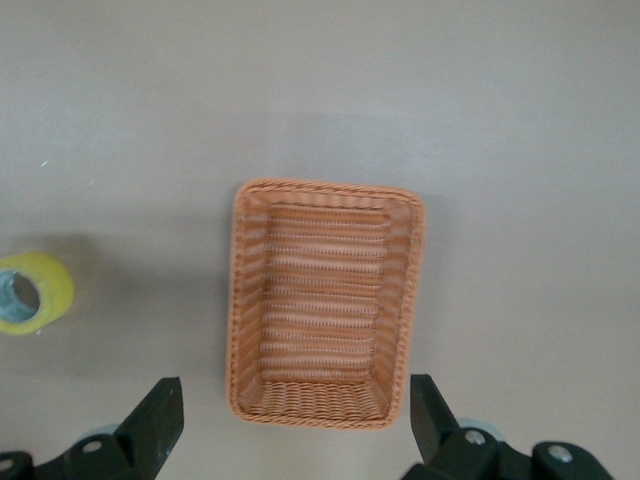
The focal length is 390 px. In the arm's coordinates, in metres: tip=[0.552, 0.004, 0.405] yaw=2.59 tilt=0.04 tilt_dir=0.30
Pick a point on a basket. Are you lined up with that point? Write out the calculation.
Basket: pixel (327, 254)
Spot straight below the gripper: (320, 243)
Error right in the image ≈ 0.010 m
Error up in the image ≈ -0.016 m
Image right, in the arm's axes = (cos(yaw), sin(yaw)) = (cos(2.59), sin(2.59)) = (-0.852, 0.524)
Image up, in the arm's axes = (-sin(yaw), cos(yaw)) = (-0.524, -0.852)
Move = error right × image right + error up × image up = 0.010 × (-0.852, 0.524) + (-0.016) × (-0.524, -0.852) = (0.000, 0.019) m
New position = tip + move = (0.552, 0.004) + (0.000, 0.019) = (0.552, 0.023) m
Distance to move = √(0.000² + 0.019²) = 0.019 m
Lined up (within 0.02 m)? 0.019 < 0.02, so yes
